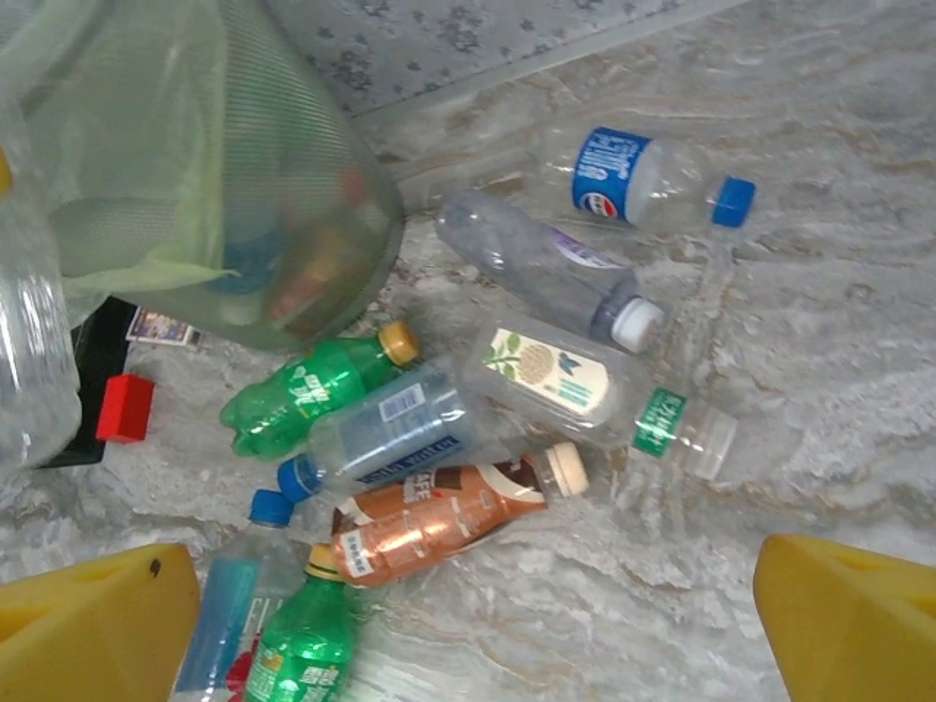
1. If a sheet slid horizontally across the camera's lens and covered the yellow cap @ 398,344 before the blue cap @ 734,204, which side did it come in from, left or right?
left
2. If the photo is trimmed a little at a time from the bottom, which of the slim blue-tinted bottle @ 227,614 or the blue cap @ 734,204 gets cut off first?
the slim blue-tinted bottle
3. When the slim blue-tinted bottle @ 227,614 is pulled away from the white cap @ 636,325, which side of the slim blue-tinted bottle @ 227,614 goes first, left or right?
left
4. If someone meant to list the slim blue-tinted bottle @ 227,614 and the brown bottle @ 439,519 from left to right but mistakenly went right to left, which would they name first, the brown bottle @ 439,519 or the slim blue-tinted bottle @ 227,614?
the brown bottle
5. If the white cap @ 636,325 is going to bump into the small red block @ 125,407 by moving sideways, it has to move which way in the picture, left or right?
left
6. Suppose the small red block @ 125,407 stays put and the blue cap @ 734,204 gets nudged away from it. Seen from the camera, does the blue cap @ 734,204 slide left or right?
right
